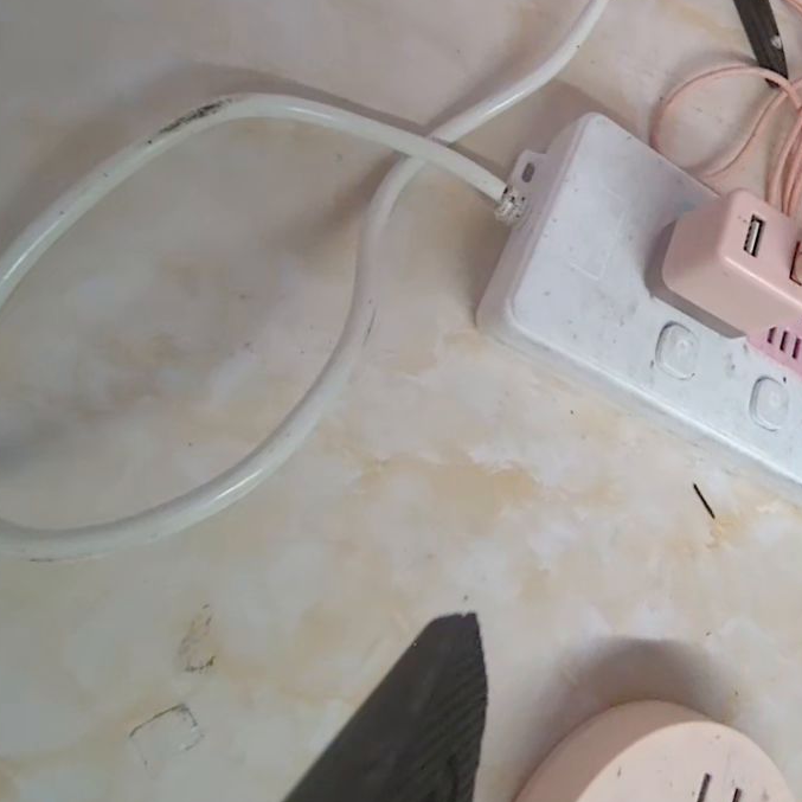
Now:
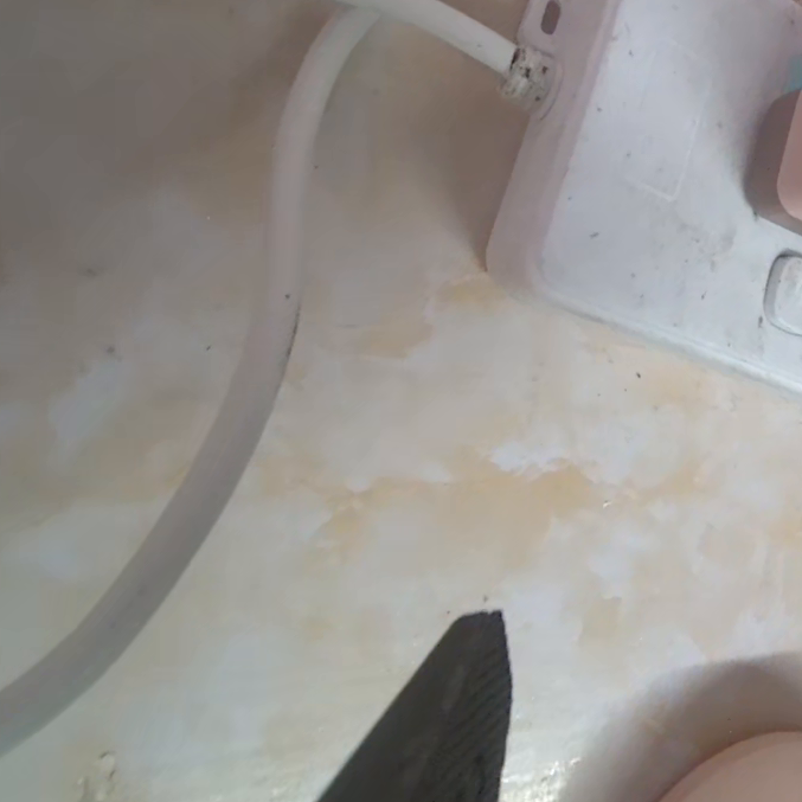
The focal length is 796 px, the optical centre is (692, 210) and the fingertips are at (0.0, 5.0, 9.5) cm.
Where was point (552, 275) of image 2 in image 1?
[519, 315]
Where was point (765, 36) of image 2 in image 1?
[661, 187]
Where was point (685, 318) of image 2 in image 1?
[602, 353]
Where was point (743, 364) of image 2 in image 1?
[640, 391]
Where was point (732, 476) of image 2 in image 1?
[636, 496]
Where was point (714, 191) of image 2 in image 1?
[625, 278]
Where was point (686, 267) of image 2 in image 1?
[604, 321]
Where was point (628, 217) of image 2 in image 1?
[569, 285]
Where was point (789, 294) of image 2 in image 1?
[672, 348]
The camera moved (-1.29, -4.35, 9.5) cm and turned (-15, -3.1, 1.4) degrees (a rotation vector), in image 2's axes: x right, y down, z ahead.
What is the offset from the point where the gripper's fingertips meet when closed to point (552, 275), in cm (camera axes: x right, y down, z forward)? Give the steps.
Match in image 1: (519, 315)
Lens distortion: small
Corrected for the turn = (519, 315) rotated by (15, 3.1, -1.4) degrees = (564, 109)
Parallax in y = 109 − 275 = -166 px
Pixels from centre = 109 − 210 = -101 px
Depth = (focal length × move down − pixels from centre × move ahead) ÷ parallax = (796 × (-4.35) − (-101) × 9.5) ÷ (-166) = (-3462.6 − (-959.5)) ÷ (-166) = -2503.1 ÷ (-166) = 15.1 cm
Right of the camera = (x − centre x) × depth ÷ focal length = (552 − 692) × 15.1 ÷ 796 = -2.7 cm
Down from the camera = (y − centre y) × depth ÷ focal length = (275 − 210) × 15.1 ÷ 796 = 1.2 cm
Offset = (right, down, depth) − fingertips = (-2.7, 1.2, 15.1) − (0.0, 5.0, 9.5) = (-2.7, -3.8, 5.6) cm
Would closing now pinch that exact spot? no
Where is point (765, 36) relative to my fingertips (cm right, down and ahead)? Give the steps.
Match in image 1: (661, 187)
Lens distortion: small
Corrected for the turn = (661, 187) rotated by (15, 3.1, -1.4) degrees = (701, -28)
Parallax in x = 701 − 765 = -64 px
Pixels from centre = 701 − 692 = 9 px
Depth = (focal length × move right − pixels from centre × move ahead) ÷ parallax = (796 × (-1.29) − 9 × 9.5) ÷ (-64) = (-1026.84 − 85.5) ÷ (-64) = -1112.34 ÷ (-64) = 17.4 cm
Right of the camera ≈ 1.6 cm
Down from the camera ≈ -3.6 cm
Offset = (right, down, depth) − fingertips = (1.6, -3.6, 17.4) − (0.0, 5.0, 9.5) = (1.6, -8.6, 7.9) cm
Would closing now pinch that exact spot? no
